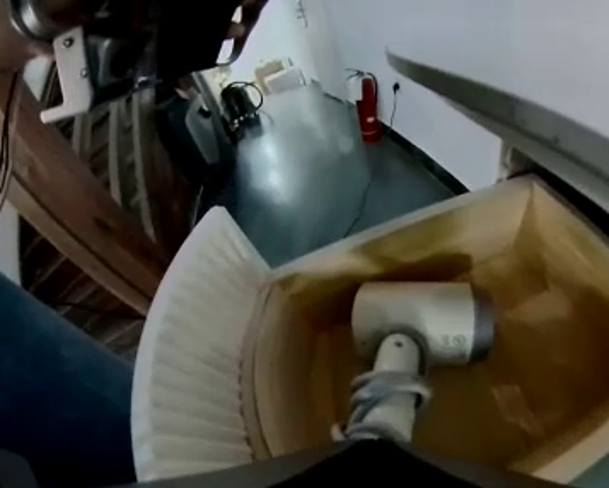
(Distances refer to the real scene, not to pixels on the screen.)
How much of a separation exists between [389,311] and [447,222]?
0.12 meters

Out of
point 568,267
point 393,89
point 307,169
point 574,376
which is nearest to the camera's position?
point 574,376

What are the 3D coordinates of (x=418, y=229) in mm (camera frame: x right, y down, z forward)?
(103, -17, 226)

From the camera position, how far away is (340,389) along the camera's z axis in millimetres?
232

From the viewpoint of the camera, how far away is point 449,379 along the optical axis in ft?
0.62

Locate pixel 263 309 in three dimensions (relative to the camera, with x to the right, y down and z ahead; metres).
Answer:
(-0.036, 0.054, 0.222)

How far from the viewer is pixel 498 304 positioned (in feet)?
0.73

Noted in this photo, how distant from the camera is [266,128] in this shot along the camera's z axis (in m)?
3.15

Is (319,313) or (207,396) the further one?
(319,313)

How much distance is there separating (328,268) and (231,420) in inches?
5.91

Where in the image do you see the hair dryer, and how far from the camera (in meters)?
[425,326], 0.166 meters

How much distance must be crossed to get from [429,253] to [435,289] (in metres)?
0.07

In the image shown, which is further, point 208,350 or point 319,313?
point 319,313

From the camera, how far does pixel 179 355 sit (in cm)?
14.4

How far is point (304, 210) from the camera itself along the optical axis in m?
1.65

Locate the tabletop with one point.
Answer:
[556,5]

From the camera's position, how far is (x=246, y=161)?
257.8 centimetres

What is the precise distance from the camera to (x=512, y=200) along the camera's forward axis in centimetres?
21.4

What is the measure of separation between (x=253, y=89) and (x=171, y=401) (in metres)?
4.74
